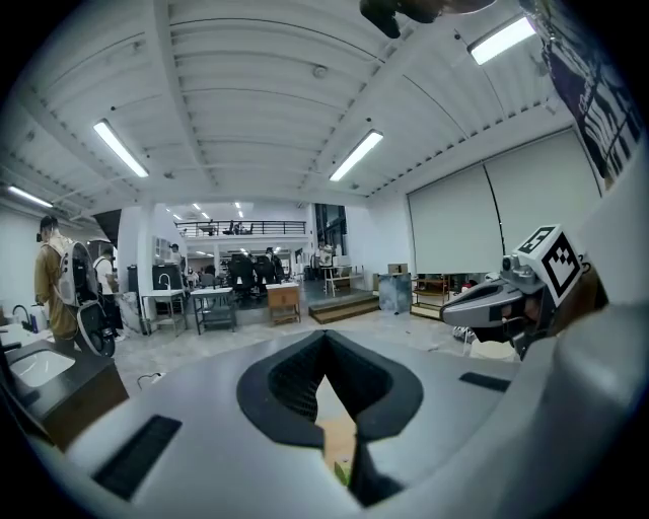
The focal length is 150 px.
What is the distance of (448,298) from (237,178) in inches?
178.12

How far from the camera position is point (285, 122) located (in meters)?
1.514

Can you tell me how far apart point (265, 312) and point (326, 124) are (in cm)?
340.5

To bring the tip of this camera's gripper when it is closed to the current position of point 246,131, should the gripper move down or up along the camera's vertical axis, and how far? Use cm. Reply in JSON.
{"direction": "up", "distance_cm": 170.9}

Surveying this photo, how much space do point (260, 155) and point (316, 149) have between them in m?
0.914

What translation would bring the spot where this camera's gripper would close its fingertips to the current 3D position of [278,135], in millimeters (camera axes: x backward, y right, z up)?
(-1611, -618, 1724)

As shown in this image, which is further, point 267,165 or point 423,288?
point 423,288

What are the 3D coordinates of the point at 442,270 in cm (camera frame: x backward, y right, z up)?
(-259.0, 237.8, -25.7)

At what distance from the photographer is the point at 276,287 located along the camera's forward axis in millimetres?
2783

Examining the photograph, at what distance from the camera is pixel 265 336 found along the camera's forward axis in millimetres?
2282

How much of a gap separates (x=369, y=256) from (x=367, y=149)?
299.0 centimetres

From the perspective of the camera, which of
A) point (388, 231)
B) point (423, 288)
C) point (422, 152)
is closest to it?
point (422, 152)

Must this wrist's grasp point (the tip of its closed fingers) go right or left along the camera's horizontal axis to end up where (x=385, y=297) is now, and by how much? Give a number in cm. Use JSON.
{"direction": "right", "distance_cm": 130.9}

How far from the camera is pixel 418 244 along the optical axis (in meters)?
3.032

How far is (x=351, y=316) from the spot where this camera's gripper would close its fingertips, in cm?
313.8

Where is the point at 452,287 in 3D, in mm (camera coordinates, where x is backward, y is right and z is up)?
(-2461, 2556, -595)

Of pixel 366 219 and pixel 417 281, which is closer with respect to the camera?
pixel 417 281

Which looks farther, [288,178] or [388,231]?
[388,231]

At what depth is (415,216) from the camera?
3035 millimetres

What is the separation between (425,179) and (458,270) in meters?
1.868

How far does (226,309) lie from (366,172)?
3865 mm

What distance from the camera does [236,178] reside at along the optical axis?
2.603 meters

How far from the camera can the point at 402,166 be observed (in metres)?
2.602

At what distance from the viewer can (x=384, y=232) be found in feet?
12.054

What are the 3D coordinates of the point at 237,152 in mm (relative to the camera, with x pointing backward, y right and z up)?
(-1904, -1310, 1615)

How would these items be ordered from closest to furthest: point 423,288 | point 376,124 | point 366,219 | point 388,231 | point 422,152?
1. point 376,124
2. point 422,152
3. point 423,288
4. point 388,231
5. point 366,219

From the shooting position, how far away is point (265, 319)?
2911mm
